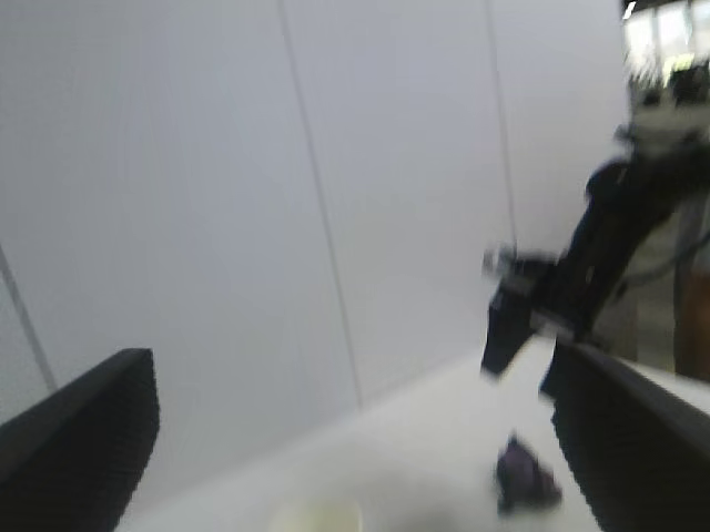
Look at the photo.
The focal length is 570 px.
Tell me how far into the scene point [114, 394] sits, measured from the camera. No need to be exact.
10 cm
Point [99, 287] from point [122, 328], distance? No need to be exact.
6 cm
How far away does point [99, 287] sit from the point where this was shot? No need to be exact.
66 cm
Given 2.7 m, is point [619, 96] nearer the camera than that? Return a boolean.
true
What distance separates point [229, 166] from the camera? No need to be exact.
73 cm
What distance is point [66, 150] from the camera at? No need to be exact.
63 cm
